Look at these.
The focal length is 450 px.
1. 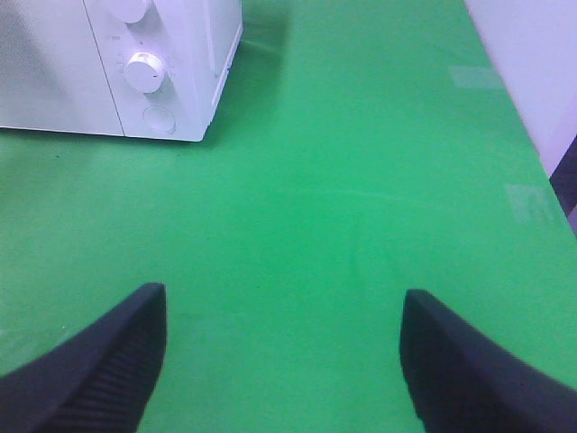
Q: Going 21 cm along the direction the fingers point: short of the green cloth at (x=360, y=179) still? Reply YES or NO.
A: YES
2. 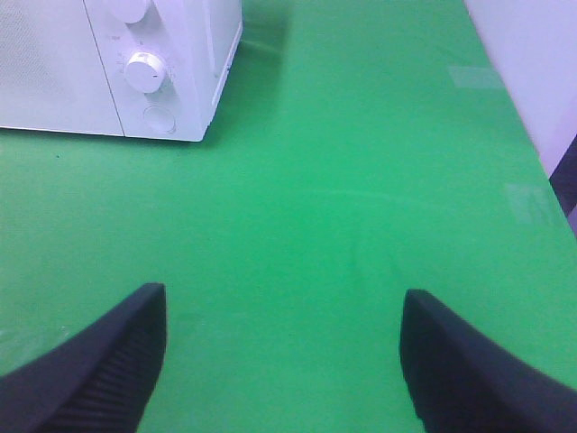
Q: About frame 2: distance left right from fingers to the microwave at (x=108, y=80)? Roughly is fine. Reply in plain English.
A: Maybe 18 cm to the left.
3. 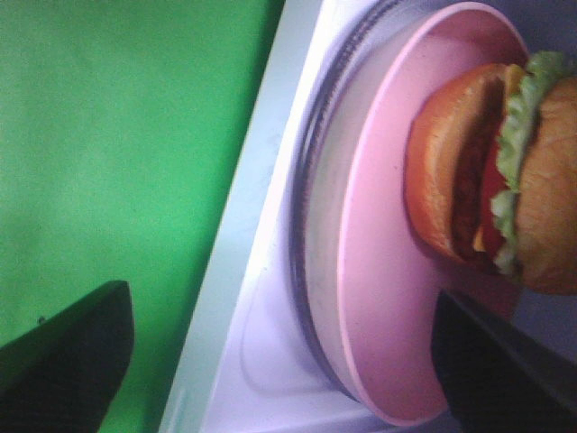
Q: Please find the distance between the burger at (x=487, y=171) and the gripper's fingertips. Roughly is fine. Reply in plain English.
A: That's about 12 cm.
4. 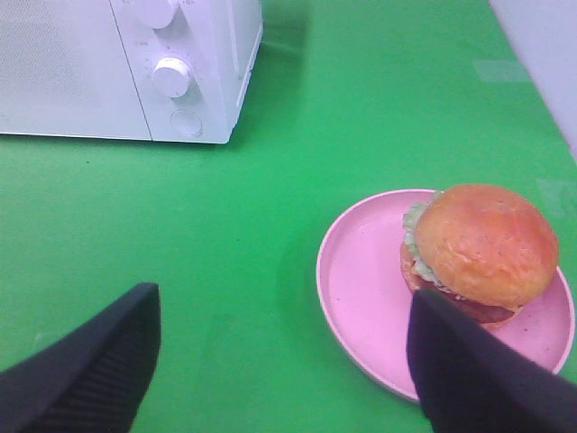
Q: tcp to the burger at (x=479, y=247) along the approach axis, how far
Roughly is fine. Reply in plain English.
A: About 15 cm, forward only.
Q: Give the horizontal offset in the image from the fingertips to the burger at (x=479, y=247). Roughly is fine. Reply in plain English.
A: 12 cm to the right, approximately.
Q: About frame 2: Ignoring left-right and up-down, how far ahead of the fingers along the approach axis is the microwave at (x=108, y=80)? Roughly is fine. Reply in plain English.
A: 39 cm.
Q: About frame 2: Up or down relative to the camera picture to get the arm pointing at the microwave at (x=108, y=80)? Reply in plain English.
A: That's a move up.
